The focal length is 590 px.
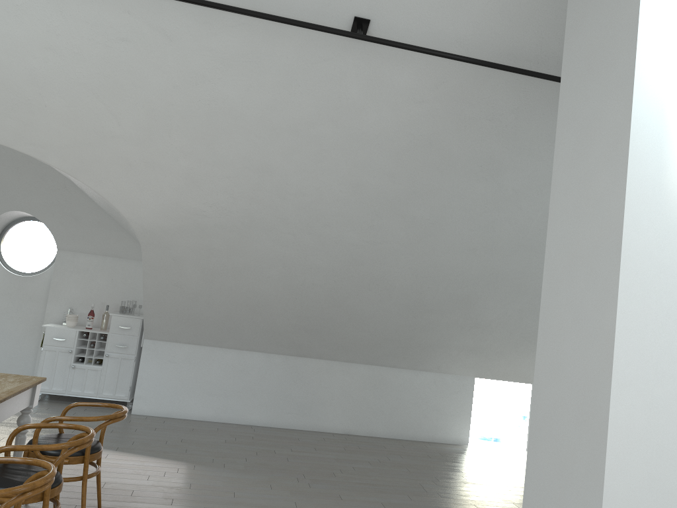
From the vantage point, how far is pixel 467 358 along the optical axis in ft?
25.0

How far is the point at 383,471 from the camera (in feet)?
19.9

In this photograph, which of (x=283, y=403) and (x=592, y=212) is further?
(x=283, y=403)

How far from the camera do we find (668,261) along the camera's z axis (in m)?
2.90

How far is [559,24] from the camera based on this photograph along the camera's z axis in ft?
13.8

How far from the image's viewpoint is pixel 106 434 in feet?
19.9

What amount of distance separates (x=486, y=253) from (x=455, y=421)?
2.93 m

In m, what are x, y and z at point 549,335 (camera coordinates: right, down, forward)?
(1.21, 0.57, 3.36)

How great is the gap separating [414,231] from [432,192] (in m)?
0.54

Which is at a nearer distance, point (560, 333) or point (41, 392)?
point (560, 333)

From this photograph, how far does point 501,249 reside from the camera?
6032 mm

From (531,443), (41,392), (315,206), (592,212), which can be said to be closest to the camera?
(592,212)

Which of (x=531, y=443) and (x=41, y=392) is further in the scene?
(x=41, y=392)

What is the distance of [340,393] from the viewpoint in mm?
7623

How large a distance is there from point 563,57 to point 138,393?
602 cm

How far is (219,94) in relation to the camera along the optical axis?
15.2 ft

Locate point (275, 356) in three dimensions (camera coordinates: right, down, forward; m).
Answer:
(-0.81, 1.53, 7.51)

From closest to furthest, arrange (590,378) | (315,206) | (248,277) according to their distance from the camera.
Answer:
(590,378)
(315,206)
(248,277)

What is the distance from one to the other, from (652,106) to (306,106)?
2579 mm

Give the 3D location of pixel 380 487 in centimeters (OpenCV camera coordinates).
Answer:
(39, 235, 548)

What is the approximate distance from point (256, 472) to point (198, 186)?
2.70 m

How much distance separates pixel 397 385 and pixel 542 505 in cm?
463

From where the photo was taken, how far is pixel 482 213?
5643 mm
